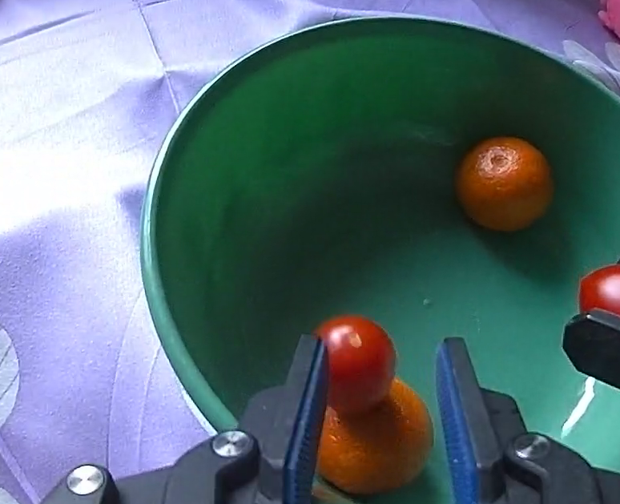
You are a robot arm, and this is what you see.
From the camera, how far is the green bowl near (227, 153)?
Approximately 183 mm.
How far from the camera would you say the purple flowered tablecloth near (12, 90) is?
Approximately 268 mm.
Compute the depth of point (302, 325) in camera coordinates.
Approximately 199 mm.
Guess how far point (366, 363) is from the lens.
Approximately 127 mm.
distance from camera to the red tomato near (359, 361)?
Approximately 127 mm.
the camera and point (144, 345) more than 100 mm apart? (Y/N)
Y.
